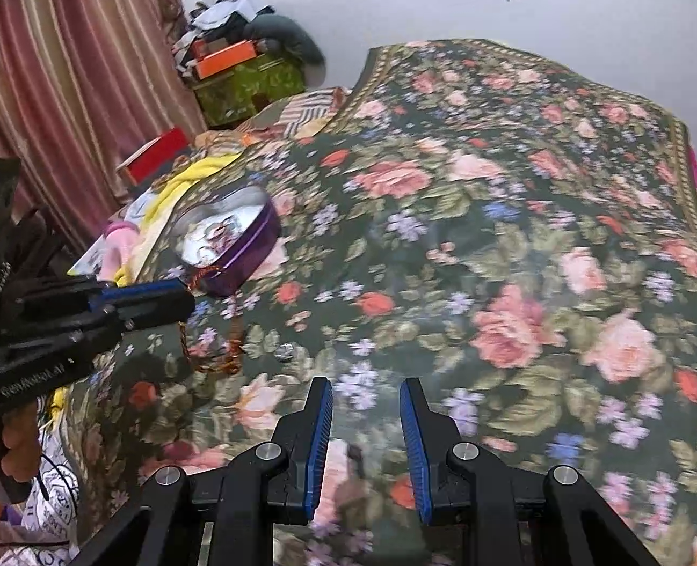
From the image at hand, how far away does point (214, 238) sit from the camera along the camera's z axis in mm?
262

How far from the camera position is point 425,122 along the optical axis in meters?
0.525

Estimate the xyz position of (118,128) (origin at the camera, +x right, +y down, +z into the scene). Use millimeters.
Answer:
(-1209, -838, 1300)

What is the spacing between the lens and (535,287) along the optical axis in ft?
0.611

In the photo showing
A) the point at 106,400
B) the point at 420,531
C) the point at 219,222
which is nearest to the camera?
the point at 420,531

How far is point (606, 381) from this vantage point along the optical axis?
0.385 ft

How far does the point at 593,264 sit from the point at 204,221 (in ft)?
1.046

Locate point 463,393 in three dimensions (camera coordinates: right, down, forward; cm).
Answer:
(6.2, 5.9, 16.4)

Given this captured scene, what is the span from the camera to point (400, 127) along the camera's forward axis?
0.518 m

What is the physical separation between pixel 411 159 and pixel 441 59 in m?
0.487

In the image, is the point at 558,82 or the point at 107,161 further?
the point at 107,161

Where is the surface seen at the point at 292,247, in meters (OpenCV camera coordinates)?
(-0.046, -0.030, 0.268)

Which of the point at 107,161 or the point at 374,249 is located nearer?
the point at 374,249

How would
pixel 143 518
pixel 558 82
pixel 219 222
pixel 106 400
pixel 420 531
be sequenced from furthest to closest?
1. pixel 558 82
2. pixel 219 222
3. pixel 106 400
4. pixel 420 531
5. pixel 143 518

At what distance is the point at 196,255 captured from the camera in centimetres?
25.4

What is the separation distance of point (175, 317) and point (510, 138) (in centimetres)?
40.3

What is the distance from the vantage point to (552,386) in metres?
0.136

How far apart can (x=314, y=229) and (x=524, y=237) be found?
0.534ft

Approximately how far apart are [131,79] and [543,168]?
1909 mm

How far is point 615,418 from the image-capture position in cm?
10.0

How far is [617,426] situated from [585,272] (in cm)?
11.1

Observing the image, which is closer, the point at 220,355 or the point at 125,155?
the point at 220,355

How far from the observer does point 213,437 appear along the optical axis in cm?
17.0
